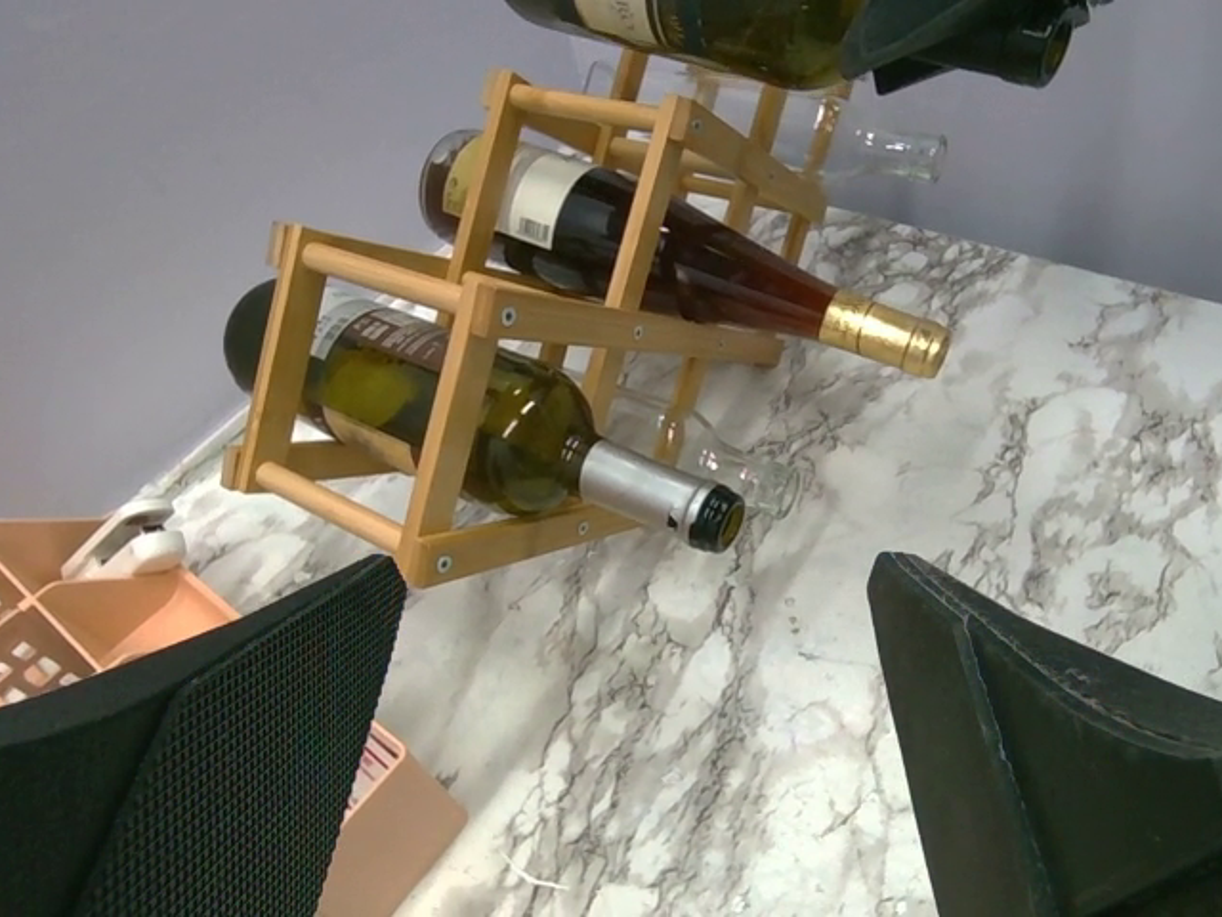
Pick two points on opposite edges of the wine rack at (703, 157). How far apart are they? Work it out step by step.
Physical span ≈ 24.6 cm
Edges: (269, 250), (704, 366)
Apparent span = √((704 − 269)² + (366 − 250)²) = 450 px
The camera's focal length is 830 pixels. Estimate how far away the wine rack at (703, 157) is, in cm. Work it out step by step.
Distance = focal length × physical span ÷ apparent span = 830 × 24.6 ÷ 450 = 45.4 cm
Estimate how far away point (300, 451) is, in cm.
41.1
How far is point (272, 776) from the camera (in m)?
0.101
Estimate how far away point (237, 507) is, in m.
0.587
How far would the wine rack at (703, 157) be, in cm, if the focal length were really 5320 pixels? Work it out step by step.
Distance = focal length × physical span ÷ apparent span = 5320 × 24.6 ÷ 450 = 290.8 cm
